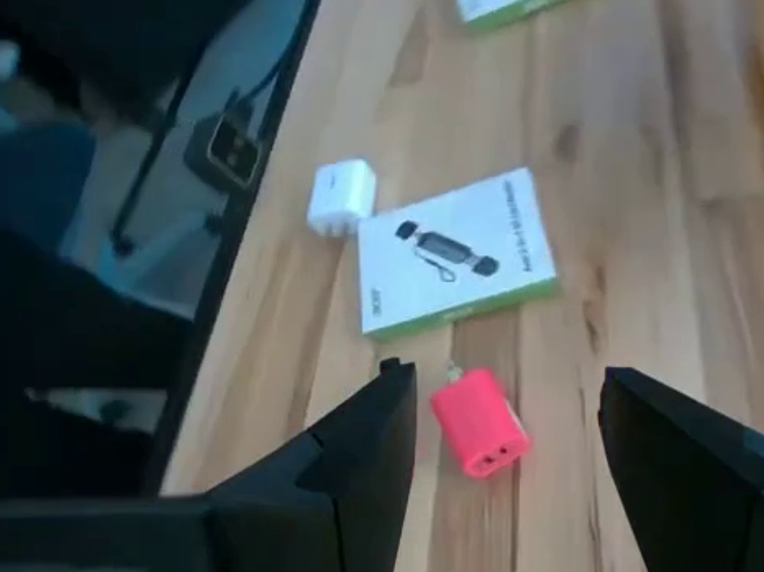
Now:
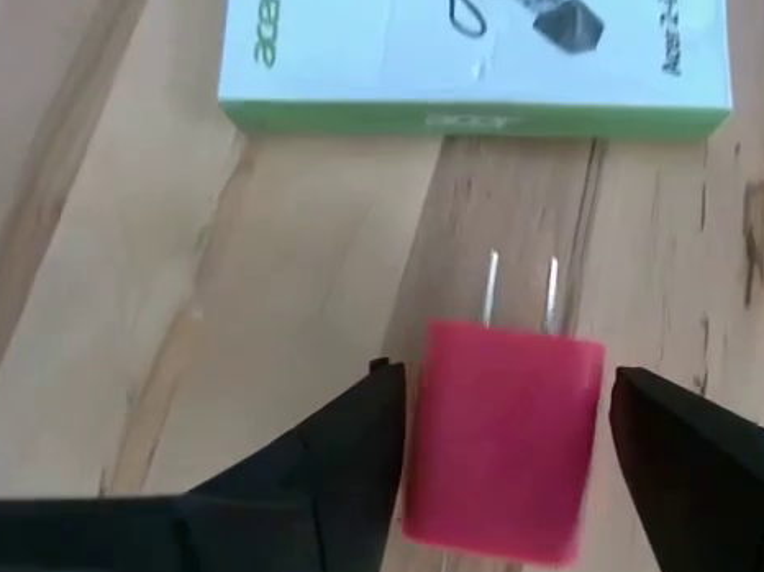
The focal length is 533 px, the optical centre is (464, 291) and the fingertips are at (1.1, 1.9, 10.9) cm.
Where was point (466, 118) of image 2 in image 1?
[456, 312]
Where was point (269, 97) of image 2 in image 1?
[381, 326]
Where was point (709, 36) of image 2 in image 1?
[540, 252]
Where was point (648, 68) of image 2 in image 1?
[519, 272]
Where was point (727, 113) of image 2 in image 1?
[557, 277]
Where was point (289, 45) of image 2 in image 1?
[385, 305]
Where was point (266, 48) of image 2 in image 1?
[377, 309]
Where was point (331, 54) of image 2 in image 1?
[401, 304]
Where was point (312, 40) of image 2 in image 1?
[393, 300]
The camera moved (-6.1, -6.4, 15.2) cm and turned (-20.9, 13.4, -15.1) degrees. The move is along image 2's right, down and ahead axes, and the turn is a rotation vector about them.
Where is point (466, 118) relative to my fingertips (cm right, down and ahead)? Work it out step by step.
Same point in image 1: (456, 312)
Lens distortion: small
With the camera's turn undone = (456, 312) rotated by (20.9, -13.4, 15.1) degrees = (346, 89)
Shift in x = 346 − 466 = -120 px
Pixels from centre = 346 − 464 = -118 px
Depth = (focal length × move right − pixels from centre × move ahead) ÷ shift = (533 × (-6.1) − (-118) × 15.2) ÷ (-120) = (-3251.3 − (-1793.6)) ÷ (-120) = -1457.7 ÷ (-120) = 12.1 cm
Right of the camera = (x − centre x) × depth ÷ focal length = (466 − 464) × 12.1 ÷ 533 = 0.0 cm
Down from the camera = (y − centre y) × depth ÷ focal length = (118 − 291) × 12.1 ÷ 533 = -3.9 cm
Offset = (right, down, depth) − fingertips = (0.0, -3.9, 12.1) − (1.1, 1.9, 10.9) = (-1.1, -5.8, 1.2) cm
Between the fingers? no
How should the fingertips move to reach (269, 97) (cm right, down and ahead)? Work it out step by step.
Same point in image 1: (381, 326)
Lens distortion: small, but the point shifts too little to triangulate reliably
Depth ≈ 11.9 cm
Right of the camera = (x − centre x) × depth ÷ focal length = (269 − 464) × 11.9 ÷ 533 = -4.4 cm
Down from the camera = (y − centre y) × depth ÷ focal length = (97 − 291) × 11.9 ÷ 533 = -4.3 cm
Offset = (right, down, depth) − fingertips = (-4.4, -4.3, 11.9) − (1.1, 1.9, 10.9) = (-5.5, -6.2, 1.0) cm
Between the fingers? no
